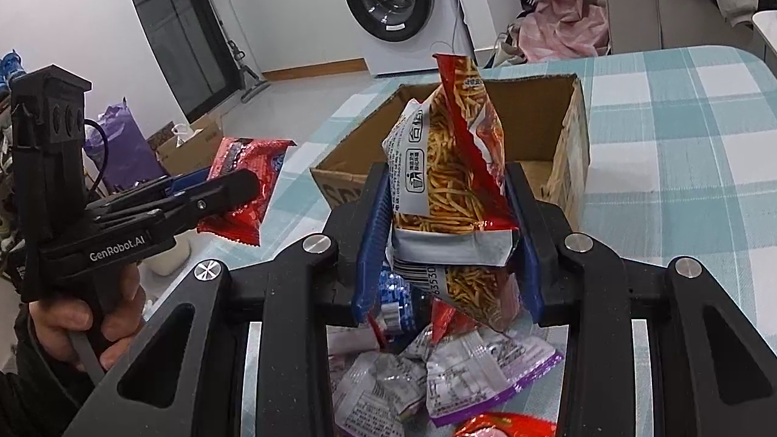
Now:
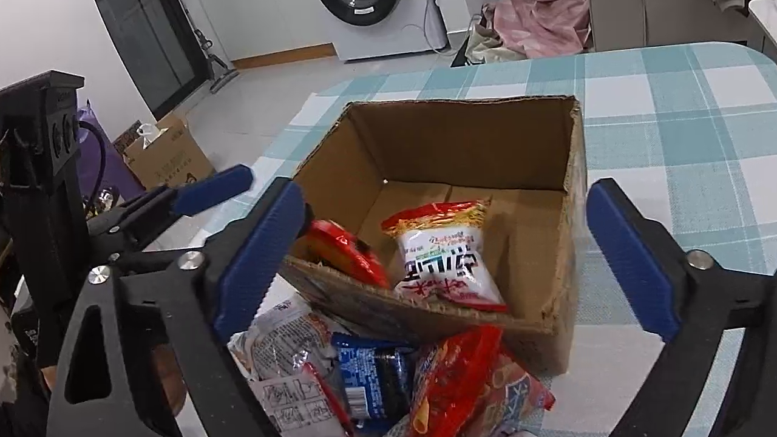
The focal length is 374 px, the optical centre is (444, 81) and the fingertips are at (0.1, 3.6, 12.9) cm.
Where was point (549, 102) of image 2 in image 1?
[556, 80]
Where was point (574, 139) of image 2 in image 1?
[573, 108]
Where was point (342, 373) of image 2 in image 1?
[380, 292]
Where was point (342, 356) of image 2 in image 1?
[381, 278]
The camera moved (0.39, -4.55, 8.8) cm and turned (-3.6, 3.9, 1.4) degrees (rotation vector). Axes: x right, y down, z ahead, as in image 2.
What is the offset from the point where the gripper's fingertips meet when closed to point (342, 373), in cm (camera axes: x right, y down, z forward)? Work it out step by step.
Match in image 1: (380, 292)
Lens distortion: too large to triangulate
Depth ≈ 20.1 cm
Right of the camera ≈ -7.4 cm
Down from the camera ≈ 21.1 cm
Offset = (right, down, depth) − fingertips = (-7.4, 21.1, 20.1) − (0.1, 3.6, 12.9) = (-7.5, 17.5, 7.2) cm
Between the fingers? no
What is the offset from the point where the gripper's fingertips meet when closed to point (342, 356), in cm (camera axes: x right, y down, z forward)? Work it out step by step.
Match in image 1: (381, 278)
Lens distortion: too large to triangulate
Depth ≈ 21.1 cm
Right of the camera ≈ -7.5 cm
Down from the camera ≈ 20.1 cm
Offset = (right, down, depth) − fingertips = (-7.5, 20.1, 21.1) − (0.1, 3.6, 12.9) = (-7.6, 16.5, 8.2) cm
Between the fingers? no
